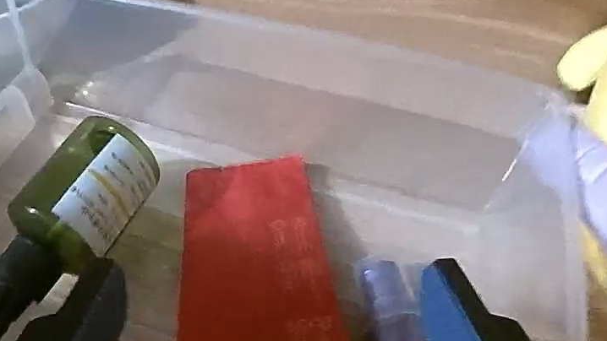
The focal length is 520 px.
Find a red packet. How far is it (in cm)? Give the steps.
Position in the image: (267, 313)
Endpoints: (177, 318), (340, 305)
Size in pixels = √((340 - 177)² + (318 - 305)²) = 164 px
Actual size ≈ 5.7 cm
Distance = focal length × actual size / size in pixels = 520 × 5.7 / 164 = 18.1 cm
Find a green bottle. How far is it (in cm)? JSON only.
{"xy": [85, 199], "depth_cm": 18.0}
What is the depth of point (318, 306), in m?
0.172
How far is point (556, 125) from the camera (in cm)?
16.9
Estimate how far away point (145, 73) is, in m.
0.233
